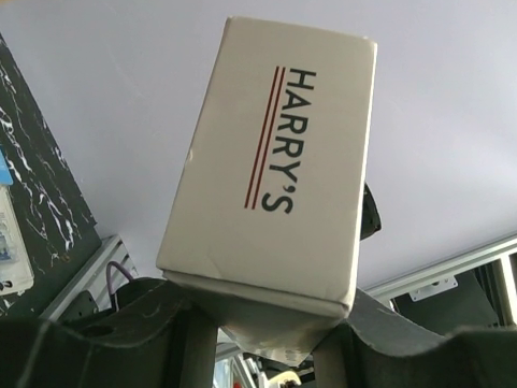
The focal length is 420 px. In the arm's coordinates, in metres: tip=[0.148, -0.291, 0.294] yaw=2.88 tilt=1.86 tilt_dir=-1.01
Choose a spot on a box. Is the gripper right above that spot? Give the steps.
Box: at (262, 235)
Spot straight below the gripper: left of the image
Error right in the image ≈ -0.014 m (measured parallel to the ground, though from here the point appears right of the landing spot)
Error up in the image ≈ -0.080 m
Image right, in the arm's axes = (cos(yaw), sin(yaw)) = (cos(2.88), sin(2.88)) = (-0.966, 0.259)
Image up, in the arm's axes = (-sin(yaw), cos(yaw)) = (-0.259, -0.966)
Move = error right × image right + error up × image up = -0.014 × (-0.966, 0.259) + (-0.080) × (-0.259, -0.966) = (0.034, 0.074) m
New position = tip + move = (0.148, -0.291) + (0.034, 0.074) = (0.182, -0.217) m
Distance to move = √(0.034² + 0.074²) = 0.081 m
Lined up (within 0.02 m)? 0.081 ≥ 0.02, so no
